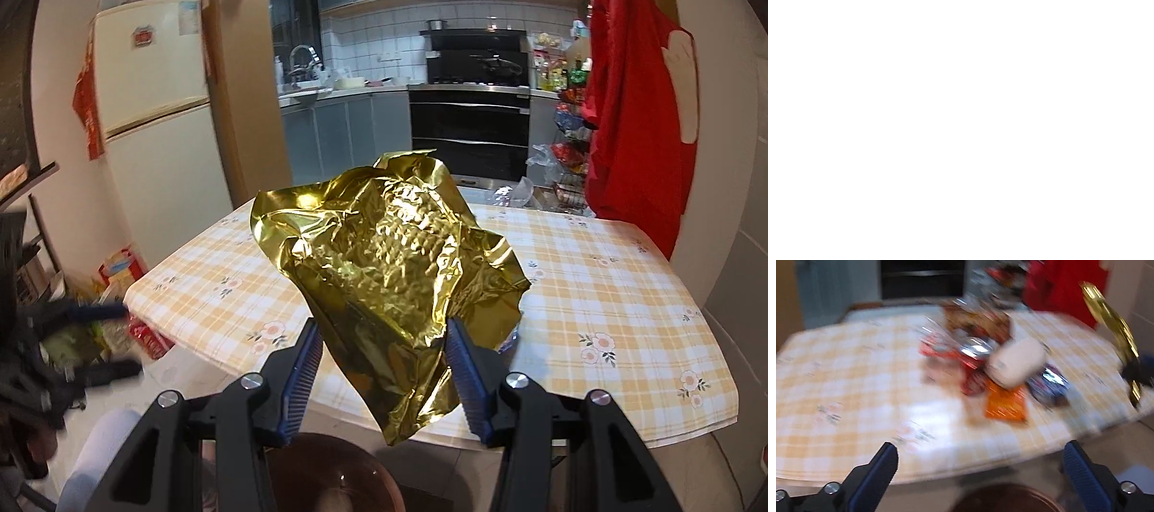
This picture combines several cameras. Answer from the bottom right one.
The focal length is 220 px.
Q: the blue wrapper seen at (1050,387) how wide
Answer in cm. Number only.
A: 9.4
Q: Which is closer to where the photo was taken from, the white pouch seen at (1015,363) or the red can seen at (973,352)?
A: red can
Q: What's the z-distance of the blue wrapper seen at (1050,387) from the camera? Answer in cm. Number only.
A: 43.0
